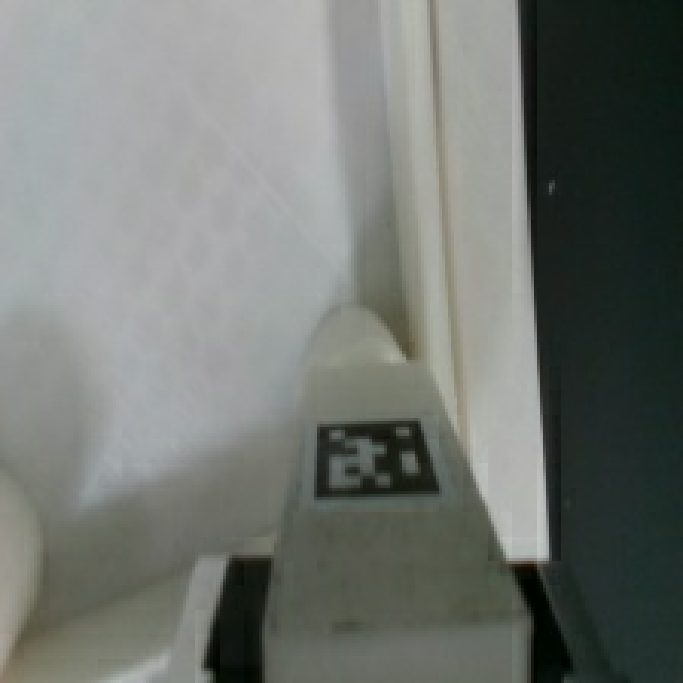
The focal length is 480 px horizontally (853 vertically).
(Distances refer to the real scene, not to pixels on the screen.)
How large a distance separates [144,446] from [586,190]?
0.478 ft

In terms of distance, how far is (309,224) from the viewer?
144 millimetres

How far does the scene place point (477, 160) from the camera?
0.12 meters

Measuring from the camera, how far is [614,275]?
0.526 feet

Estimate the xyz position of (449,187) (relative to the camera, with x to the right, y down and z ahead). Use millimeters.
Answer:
(26, -21, 121)

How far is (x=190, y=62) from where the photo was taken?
0.439 ft

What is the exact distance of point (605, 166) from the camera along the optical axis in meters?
0.15

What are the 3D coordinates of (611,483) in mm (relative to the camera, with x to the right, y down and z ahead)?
(93, 29, 171)

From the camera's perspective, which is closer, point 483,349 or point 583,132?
point 483,349

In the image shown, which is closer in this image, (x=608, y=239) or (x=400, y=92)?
(x=400, y=92)

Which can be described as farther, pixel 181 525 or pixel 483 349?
pixel 181 525

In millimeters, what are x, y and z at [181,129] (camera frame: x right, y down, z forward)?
(-46, -33, 136)

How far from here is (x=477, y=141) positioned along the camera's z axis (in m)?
0.12

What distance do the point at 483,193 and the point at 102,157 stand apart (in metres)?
0.10

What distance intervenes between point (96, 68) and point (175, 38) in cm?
2.2

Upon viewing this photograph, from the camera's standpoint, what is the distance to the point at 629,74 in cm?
15.2

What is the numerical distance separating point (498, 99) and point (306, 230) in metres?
0.06

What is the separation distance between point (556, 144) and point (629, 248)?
0.110ft

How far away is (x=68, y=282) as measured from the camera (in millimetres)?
138

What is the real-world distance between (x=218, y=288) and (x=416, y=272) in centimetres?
5.8

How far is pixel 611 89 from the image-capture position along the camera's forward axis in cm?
15.2
